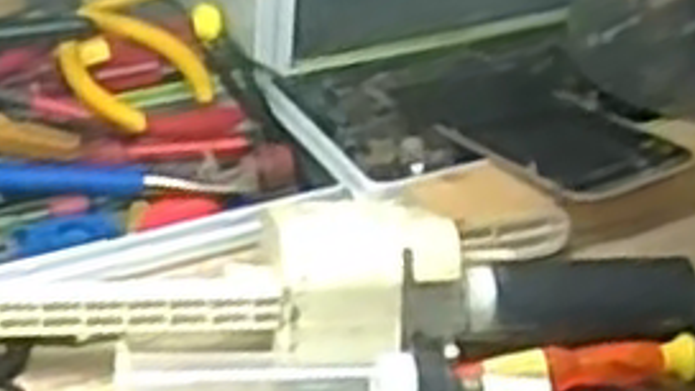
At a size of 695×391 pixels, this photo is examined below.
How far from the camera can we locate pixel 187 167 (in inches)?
24.53

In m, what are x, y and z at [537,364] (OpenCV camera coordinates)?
(0.063, 0.056, 0.539)

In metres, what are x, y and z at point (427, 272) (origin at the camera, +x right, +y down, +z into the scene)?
(0.026, 0.025, 0.530)

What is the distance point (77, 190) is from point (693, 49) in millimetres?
257

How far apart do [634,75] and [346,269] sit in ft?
0.71

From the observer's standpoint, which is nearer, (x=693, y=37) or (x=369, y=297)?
(x=369, y=297)

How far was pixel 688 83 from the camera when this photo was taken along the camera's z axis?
0.67 meters

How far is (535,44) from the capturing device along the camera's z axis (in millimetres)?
729

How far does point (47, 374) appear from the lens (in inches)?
21.39

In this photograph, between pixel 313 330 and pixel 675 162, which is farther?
pixel 675 162

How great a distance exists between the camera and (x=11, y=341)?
20.80 inches

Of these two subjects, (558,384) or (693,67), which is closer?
(558,384)

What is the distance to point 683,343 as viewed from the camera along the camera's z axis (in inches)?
21.82

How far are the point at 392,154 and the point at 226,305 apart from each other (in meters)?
0.15

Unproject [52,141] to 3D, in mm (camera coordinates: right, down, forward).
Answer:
(-113, -21, 623)

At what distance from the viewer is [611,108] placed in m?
0.70

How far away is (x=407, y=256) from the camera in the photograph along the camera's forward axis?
52.6 centimetres

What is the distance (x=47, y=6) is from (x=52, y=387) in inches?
8.58

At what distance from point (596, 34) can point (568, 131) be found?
0.168 ft

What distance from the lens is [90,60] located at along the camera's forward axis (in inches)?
26.24

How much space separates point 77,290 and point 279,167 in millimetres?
111
